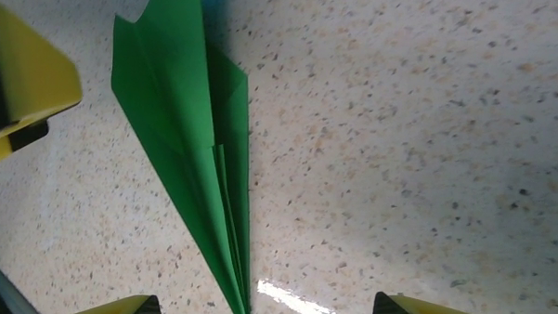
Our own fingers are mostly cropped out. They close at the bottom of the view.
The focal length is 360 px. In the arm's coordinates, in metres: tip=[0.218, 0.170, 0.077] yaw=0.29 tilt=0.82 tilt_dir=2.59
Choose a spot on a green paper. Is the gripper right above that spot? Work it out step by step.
Green paper: at (181, 93)
Where the gripper would land: (366, 277)
Gap right in the image ~ -0.094 m
Gap up in the image ~ 0.095 m
Image right, in the arm's axes = (cos(yaw), sin(yaw)) = (cos(0.29), sin(0.29)) = (0.958, 0.286)
Image up, in the arm's axes = (-sin(yaw), cos(yaw)) = (-0.286, 0.958)
Move = gap right * image right + gap up * image up = -0.094 * (0.958, 0.286) + 0.095 * (-0.286, 0.958) = (-0.117, 0.064) m
Goal = tip + move = (0.218, 0.170) + (-0.117, 0.064) = (0.101, 0.234) m
Length of the move = sqrt((-0.117)**2 + 0.064**2) = 0.133 m
Lined up (within 0.02 m)? 0.133 >= 0.02, so no
